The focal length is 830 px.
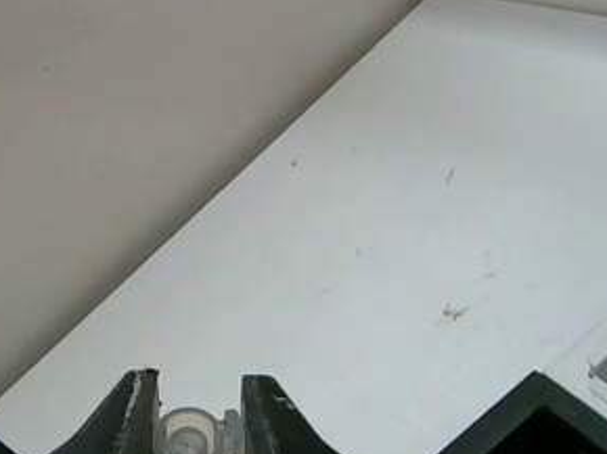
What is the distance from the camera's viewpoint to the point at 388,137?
711 millimetres

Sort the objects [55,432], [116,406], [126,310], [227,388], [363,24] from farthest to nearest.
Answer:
[363,24] > [126,310] > [55,432] > [227,388] > [116,406]

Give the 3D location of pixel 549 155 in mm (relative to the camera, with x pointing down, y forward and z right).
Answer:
(-50, 616, 173)

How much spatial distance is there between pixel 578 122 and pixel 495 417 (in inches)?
13.67

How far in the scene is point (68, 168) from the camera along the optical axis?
0.674 m

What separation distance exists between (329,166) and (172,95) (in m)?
0.148

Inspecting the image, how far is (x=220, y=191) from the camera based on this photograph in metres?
0.759

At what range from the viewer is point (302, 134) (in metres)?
0.765

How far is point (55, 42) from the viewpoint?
63.1cm

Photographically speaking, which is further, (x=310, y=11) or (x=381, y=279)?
(x=310, y=11)

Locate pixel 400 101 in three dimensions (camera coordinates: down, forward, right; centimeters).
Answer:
(-10.7, 73.5, 8.2)

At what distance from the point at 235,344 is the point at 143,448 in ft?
1.684

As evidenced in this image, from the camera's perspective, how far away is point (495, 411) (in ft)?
1.120

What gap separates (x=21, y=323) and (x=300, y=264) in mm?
255

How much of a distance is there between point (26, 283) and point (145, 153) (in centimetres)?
15.3

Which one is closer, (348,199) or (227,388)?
(227,388)

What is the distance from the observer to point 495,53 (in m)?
0.727

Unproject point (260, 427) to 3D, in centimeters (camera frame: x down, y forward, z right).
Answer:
(2.7, 11.1, -0.6)

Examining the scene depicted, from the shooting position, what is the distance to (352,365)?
0.555 metres

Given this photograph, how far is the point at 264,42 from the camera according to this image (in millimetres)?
754

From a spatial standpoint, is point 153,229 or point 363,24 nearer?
point 153,229

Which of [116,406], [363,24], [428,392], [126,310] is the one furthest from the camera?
[363,24]

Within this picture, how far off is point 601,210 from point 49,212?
422 mm
